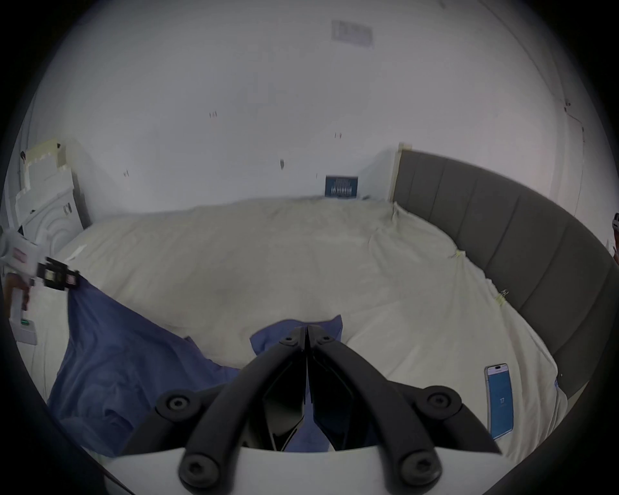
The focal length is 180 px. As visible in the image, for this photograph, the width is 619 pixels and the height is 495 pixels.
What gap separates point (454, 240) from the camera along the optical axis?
0.47 metres

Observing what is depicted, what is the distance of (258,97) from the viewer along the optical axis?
24.93 inches

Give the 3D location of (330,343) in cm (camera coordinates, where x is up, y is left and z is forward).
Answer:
(-4.6, -1.0, 8.0)

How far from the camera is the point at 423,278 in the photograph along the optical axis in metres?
0.38

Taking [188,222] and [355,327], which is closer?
[355,327]

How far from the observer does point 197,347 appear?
23.1cm

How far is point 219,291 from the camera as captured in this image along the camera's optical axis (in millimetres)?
346

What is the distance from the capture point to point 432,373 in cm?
20.0

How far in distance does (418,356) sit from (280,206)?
0.71 m

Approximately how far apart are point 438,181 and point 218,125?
0.97m

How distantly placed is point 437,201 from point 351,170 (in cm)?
47.5

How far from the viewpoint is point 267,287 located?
366 mm

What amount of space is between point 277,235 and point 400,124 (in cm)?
87.5

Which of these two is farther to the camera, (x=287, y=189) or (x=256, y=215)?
(x=287, y=189)

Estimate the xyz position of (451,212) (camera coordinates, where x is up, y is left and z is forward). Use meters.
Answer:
(0.119, -0.469, 0.481)

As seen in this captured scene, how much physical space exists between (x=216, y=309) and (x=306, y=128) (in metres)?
0.82

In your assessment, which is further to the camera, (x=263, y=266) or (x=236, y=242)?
(x=236, y=242)

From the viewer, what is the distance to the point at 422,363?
8.59 inches

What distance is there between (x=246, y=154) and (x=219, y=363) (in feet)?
2.79

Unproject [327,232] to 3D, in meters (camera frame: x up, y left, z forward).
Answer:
(0.049, -0.054, 0.566)

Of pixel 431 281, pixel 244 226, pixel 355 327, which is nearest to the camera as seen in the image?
pixel 355 327

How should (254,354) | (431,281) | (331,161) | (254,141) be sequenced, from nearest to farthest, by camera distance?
1. (254,354)
2. (431,281)
3. (254,141)
4. (331,161)

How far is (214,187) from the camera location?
829 mm
